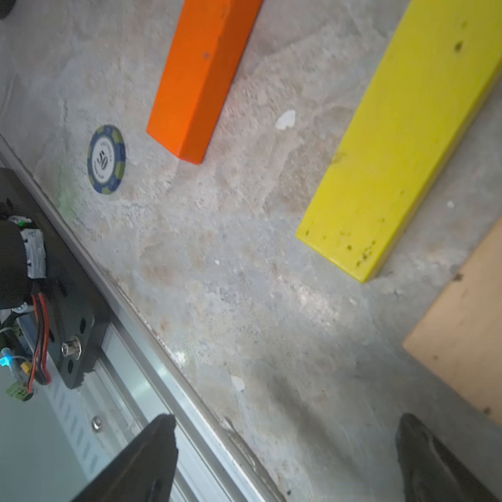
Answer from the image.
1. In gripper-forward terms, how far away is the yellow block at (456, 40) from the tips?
Approx. 2.7 centimeters.
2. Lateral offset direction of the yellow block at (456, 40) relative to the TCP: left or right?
Right, judging by the image.
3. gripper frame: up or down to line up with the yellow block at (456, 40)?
Move up.
